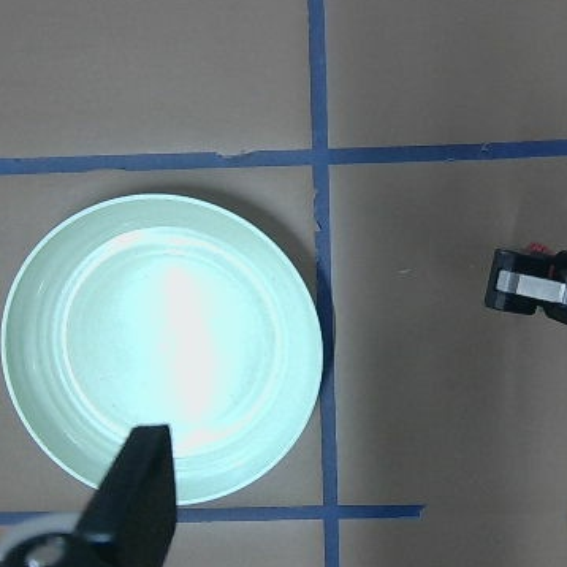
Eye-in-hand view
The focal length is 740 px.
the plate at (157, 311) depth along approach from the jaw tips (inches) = 11.8
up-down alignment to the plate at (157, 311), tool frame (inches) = 2.1 down
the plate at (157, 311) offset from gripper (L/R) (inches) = 5.2 to the left
